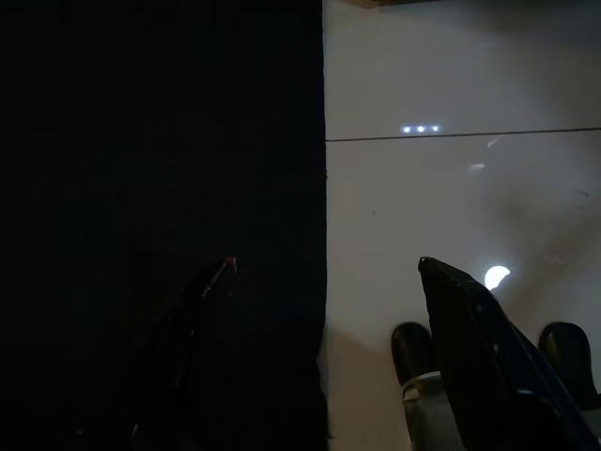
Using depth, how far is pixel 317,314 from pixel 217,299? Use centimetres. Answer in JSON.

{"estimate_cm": 54.7}

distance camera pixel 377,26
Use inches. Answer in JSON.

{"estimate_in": 32.7}

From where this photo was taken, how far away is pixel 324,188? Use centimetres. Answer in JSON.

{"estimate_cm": 66.8}

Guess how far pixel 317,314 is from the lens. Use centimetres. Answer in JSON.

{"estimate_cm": 62.3}

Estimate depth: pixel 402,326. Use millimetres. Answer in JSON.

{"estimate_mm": 608}

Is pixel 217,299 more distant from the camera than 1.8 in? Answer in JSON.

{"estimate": true}

